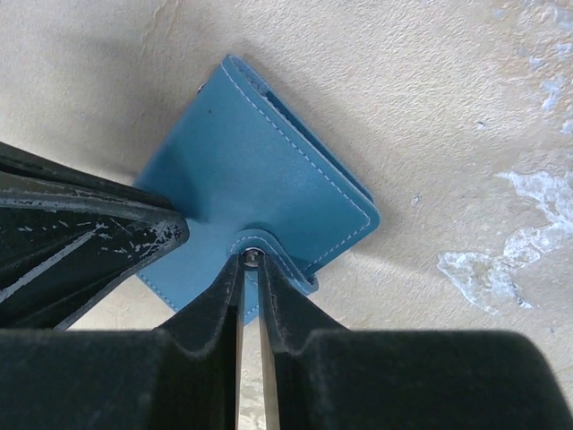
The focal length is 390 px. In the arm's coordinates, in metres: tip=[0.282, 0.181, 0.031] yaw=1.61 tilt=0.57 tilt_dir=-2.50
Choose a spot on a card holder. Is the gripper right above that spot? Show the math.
Card holder: at (252, 171)
Spot straight below the gripper: (268, 235)
Gap right in the picture: about -0.001 m
Gap up in the picture: about 0.034 m
Picture right, in the arm's axes = (cos(yaw), sin(yaw)) = (cos(1.61), sin(1.61)) = (-0.039, 0.999)
Picture up, in the arm's axes = (-sin(yaw), cos(yaw)) = (-0.999, -0.039)
Move = gap right * picture right + gap up * picture up = -0.001 * (-0.039, 0.999) + 0.034 * (-0.999, -0.039) = (-0.034, -0.002) m
Target = tip + move = (0.282, 0.181) + (-0.034, -0.002) = (0.248, 0.179) m
Distance to move = sqrt((-0.034)^2 + (-0.002)^2) = 0.034 m
Lined up (within 0.02 m)? 0.034 >= 0.02, so no
